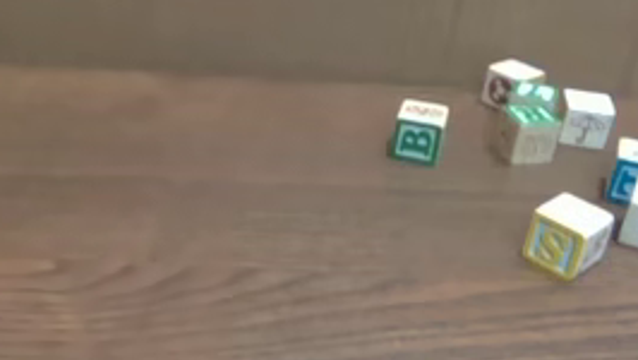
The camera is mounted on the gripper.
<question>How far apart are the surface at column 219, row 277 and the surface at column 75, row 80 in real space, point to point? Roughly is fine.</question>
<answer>11 inches</answer>
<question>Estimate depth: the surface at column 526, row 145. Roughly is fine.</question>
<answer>21 inches</answer>
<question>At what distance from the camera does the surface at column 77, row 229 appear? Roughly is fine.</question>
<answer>16 inches</answer>
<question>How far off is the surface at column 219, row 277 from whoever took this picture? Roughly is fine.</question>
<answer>15 inches</answer>
